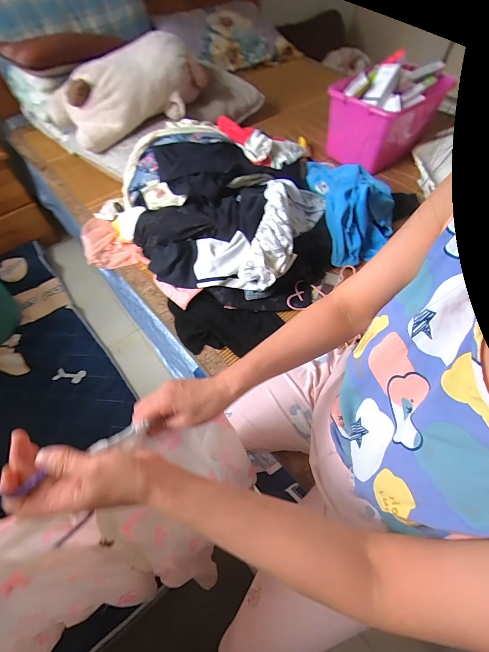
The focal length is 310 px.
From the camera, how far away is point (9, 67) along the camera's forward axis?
938mm

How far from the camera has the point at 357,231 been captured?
31.40 inches

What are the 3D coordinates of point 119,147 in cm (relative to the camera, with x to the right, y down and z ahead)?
(-37.9, -54.2, 92.9)

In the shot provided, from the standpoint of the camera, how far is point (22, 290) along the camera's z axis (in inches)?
53.41

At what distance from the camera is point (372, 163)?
39.54 inches

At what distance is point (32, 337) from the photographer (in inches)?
48.53

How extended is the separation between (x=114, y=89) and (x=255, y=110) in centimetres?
53.3

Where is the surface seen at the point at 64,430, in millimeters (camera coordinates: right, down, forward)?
(-606, 352, 1030)

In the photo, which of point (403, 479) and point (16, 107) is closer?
point (403, 479)

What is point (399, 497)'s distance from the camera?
0.955 ft

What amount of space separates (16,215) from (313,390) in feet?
4.93

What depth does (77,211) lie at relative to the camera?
96.4 cm

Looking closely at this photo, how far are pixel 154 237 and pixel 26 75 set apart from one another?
71.4 cm

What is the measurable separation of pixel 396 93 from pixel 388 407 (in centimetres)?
99.9

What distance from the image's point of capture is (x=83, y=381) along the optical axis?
1172 millimetres

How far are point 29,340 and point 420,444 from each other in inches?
54.85

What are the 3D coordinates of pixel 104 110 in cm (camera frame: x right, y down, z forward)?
(-41.2, -63.7, 90.4)

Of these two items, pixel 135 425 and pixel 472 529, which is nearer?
pixel 472 529

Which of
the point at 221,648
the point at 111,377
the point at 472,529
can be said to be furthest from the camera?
the point at 111,377

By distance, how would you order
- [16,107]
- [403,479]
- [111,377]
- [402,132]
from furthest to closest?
[16,107] → [111,377] → [402,132] → [403,479]

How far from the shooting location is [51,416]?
1.07 meters

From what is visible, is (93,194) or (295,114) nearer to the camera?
(93,194)

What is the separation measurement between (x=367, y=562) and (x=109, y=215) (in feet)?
3.29
